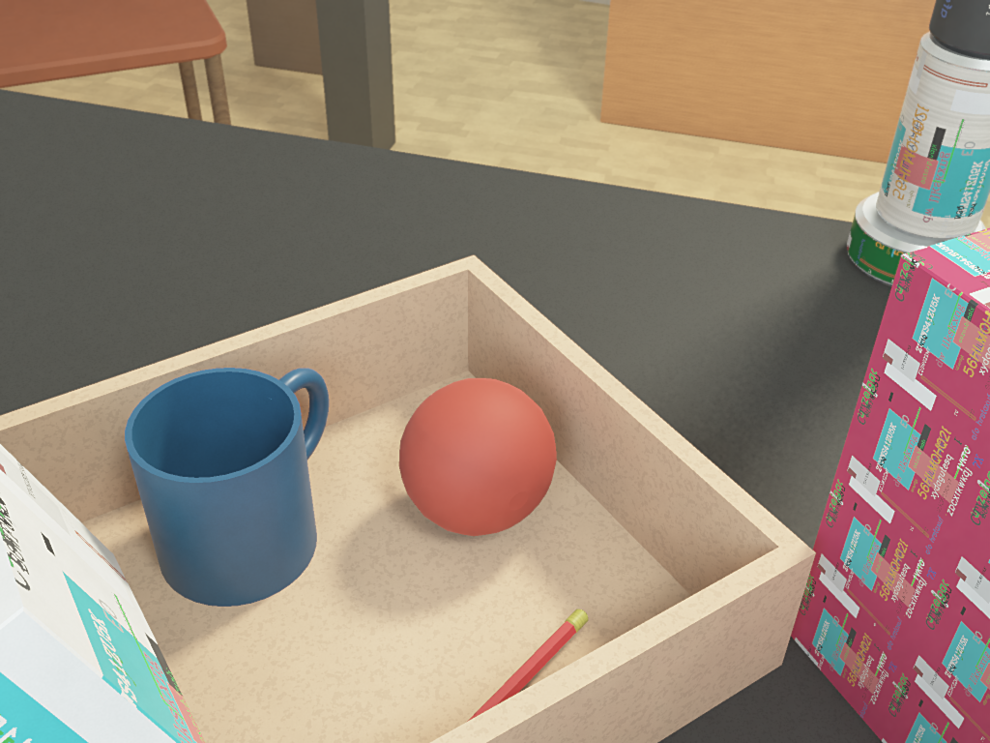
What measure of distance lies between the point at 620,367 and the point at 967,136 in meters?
0.251

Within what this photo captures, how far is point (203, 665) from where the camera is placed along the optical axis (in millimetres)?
471

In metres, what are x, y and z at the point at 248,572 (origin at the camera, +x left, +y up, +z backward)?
(0.112, -0.091, -0.485)

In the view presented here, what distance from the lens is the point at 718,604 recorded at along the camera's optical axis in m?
0.411

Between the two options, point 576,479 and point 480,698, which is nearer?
point 480,698

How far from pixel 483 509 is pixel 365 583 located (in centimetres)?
7.0

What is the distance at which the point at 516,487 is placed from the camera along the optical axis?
0.492m

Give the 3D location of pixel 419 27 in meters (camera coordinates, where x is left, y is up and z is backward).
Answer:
(0.211, 0.956, -2.965)

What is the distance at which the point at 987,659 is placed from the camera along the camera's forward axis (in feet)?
1.241

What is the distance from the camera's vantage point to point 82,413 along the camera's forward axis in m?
0.501

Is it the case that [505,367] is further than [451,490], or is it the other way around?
[505,367]

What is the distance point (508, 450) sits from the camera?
1.596ft

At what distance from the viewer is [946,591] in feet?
1.273

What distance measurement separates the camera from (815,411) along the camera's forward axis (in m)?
0.614

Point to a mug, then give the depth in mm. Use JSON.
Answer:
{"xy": [235, 513], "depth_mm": 460}

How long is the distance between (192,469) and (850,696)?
1.064ft

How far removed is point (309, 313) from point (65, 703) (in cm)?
27.7

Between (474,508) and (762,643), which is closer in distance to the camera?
(762,643)
